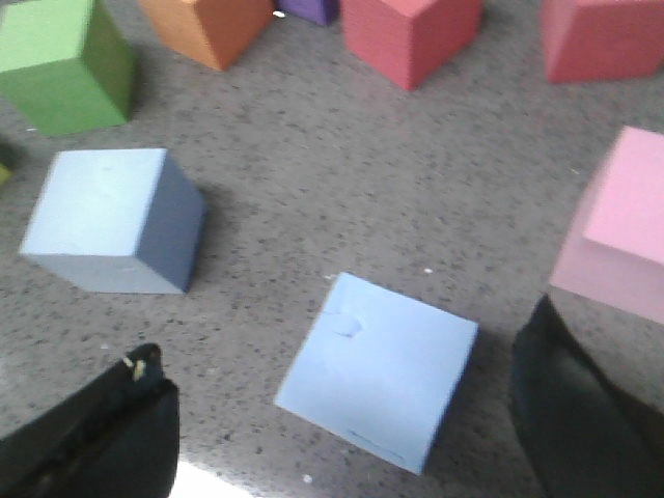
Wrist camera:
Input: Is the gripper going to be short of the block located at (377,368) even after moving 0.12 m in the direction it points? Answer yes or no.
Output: No
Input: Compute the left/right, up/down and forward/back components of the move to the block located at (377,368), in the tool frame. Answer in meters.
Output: 0.015 m right / 0.046 m down / 0.069 m forward
